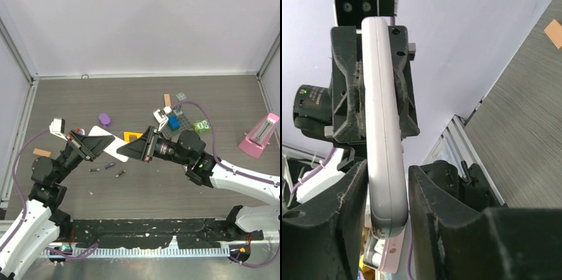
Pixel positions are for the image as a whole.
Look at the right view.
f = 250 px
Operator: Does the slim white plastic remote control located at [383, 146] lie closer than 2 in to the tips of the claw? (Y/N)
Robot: Y.
